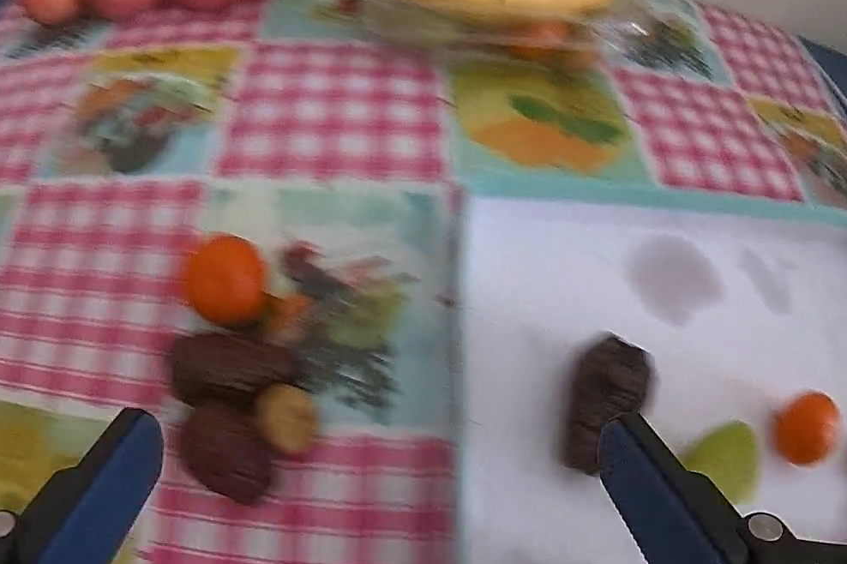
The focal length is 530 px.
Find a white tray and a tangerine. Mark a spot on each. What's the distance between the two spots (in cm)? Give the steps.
White tray: pixel (745, 310), depth ≈ 23.0 cm
Tangerine: pixel (226, 271), depth ≈ 21.4 cm
Difference in the image plane ≈ 26.0 cm
Depth difference = 23.0 − 21.4 = 1.6 cm
Straight-line distance = √(difference in the image plane² + depth difference²) = √(26.0² + 1.6²) = 26.0 cm
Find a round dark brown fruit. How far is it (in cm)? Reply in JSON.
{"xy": [221, 449], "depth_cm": 17.9}
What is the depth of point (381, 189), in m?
0.266
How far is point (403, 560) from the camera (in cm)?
18.4
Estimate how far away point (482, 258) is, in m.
0.243
